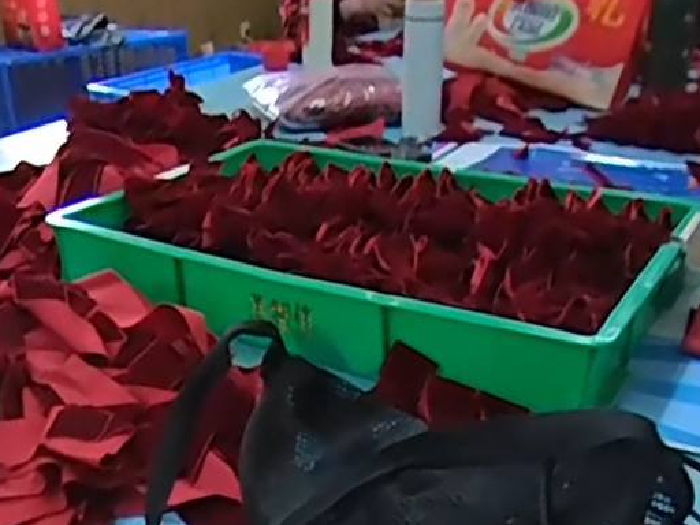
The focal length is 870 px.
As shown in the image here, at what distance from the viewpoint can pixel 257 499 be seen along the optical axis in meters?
0.497

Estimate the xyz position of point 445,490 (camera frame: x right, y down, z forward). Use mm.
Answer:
(47, 112, 429)

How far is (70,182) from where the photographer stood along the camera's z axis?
973 mm

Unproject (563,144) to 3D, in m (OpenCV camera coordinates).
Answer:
(0.328, -0.181, 1.364)

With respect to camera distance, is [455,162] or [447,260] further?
[455,162]

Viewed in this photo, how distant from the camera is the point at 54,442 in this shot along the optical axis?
1.788ft

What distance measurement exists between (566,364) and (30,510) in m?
0.368

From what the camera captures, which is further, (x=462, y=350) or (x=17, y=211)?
(x=17, y=211)

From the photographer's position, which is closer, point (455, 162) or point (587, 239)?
point (587, 239)

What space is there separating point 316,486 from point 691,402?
34.2 centimetres

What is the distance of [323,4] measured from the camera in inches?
80.24

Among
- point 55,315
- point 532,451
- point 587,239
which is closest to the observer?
point 532,451

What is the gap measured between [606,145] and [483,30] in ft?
1.892

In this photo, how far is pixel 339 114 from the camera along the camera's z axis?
5.071ft

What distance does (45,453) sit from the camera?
0.539 metres

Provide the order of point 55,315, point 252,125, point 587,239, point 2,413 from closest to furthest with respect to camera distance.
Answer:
point 2,413 → point 55,315 → point 587,239 → point 252,125

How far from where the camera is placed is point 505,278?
81.3 cm

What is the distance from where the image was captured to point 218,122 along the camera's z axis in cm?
137.3

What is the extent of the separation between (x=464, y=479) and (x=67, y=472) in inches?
10.11

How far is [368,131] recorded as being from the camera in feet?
4.821

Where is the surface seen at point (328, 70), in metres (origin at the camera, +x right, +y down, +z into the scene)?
(-0.050, -0.451, 2.069)

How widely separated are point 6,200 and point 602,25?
1.184 meters

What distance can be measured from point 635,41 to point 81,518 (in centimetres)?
163.3
